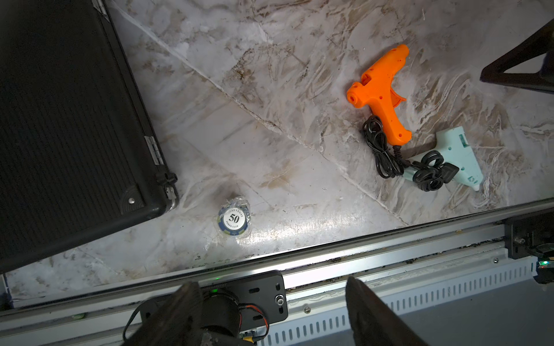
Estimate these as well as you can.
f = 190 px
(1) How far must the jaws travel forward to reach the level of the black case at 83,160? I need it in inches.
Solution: About 5 inches, forward only.
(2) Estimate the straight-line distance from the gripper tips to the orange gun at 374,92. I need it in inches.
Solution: 11 inches from the fingertips.
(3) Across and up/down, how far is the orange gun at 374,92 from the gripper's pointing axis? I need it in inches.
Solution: The sideways and vertical offset from the gripper's axis to the orange gun at 374,92 is 5 inches right and 3 inches up.
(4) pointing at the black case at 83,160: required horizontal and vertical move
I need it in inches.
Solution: 7 inches left and 1 inch up to line up with the black case at 83,160.
